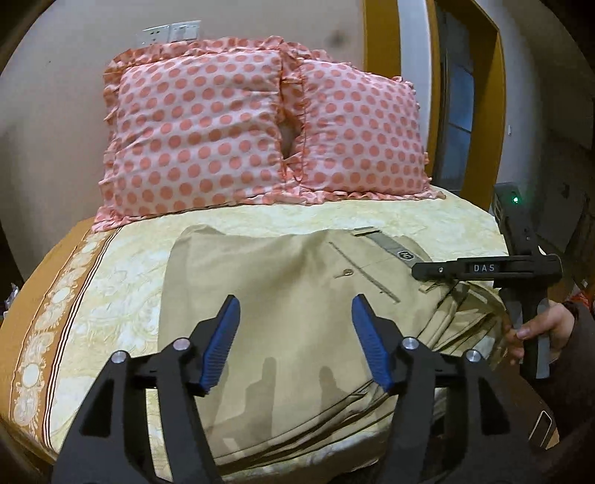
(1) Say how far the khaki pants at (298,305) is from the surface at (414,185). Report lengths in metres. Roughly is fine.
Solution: around 0.54 metres
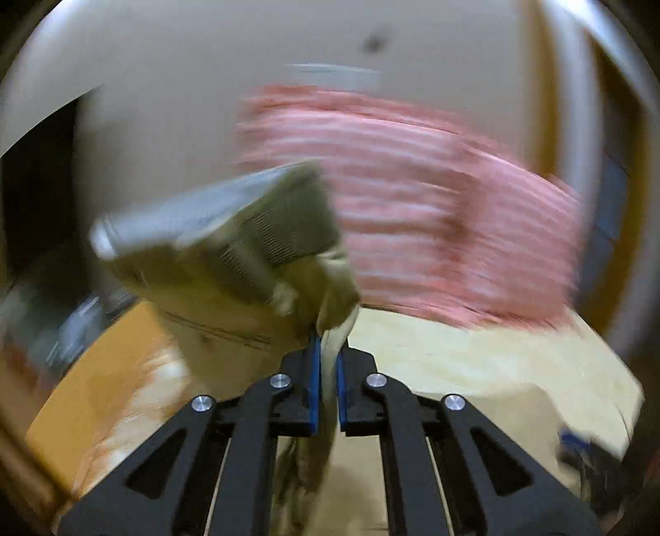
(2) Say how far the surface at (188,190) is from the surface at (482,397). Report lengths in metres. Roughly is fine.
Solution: around 0.76 metres
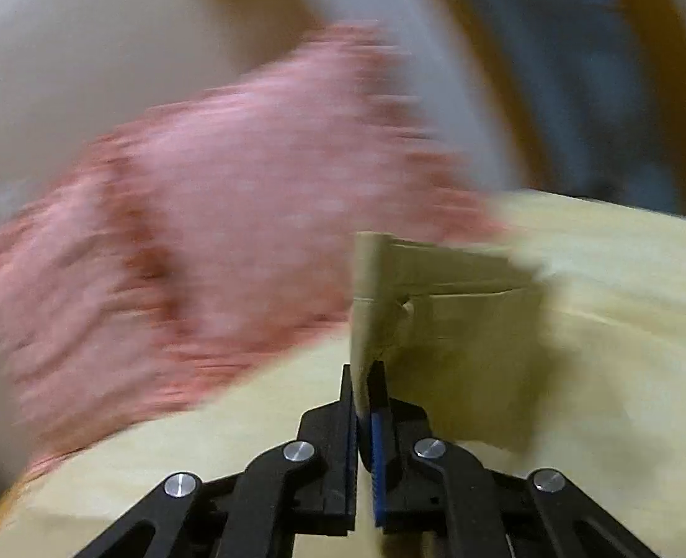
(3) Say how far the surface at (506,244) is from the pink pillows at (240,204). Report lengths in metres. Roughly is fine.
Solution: around 0.32 metres
